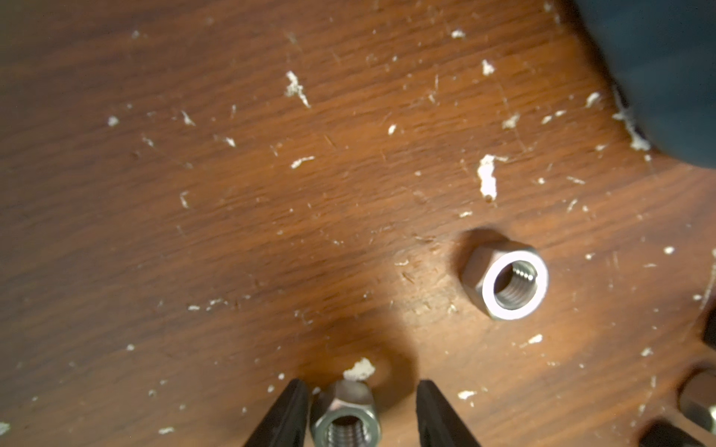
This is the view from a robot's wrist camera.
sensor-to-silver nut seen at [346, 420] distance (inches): 4
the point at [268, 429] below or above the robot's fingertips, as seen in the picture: below
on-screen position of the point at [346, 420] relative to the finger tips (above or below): below
